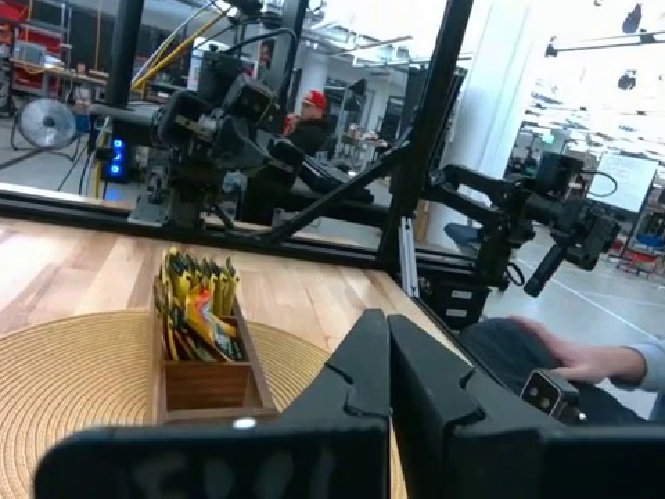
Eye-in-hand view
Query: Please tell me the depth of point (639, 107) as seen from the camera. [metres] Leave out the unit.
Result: 4.157
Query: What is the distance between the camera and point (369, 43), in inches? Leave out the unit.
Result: 163.9
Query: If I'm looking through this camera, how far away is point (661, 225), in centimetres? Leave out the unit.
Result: 420.6
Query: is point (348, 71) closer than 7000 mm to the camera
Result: Yep.
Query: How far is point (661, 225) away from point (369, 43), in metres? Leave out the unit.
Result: 3.315
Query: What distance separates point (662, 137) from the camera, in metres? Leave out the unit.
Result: 4.133
